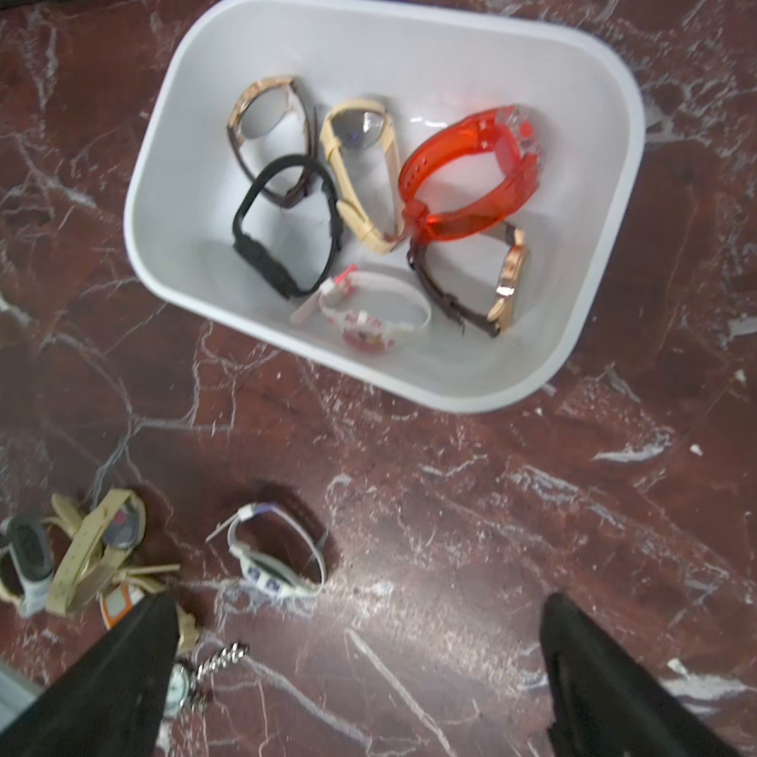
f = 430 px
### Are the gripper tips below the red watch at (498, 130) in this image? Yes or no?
yes

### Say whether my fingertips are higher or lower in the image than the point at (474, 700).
higher

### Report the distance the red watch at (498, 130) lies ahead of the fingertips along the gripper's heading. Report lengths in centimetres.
19.8 centimeters

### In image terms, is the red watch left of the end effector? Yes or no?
no

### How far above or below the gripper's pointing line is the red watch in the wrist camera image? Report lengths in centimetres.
up: 9.4 centimeters

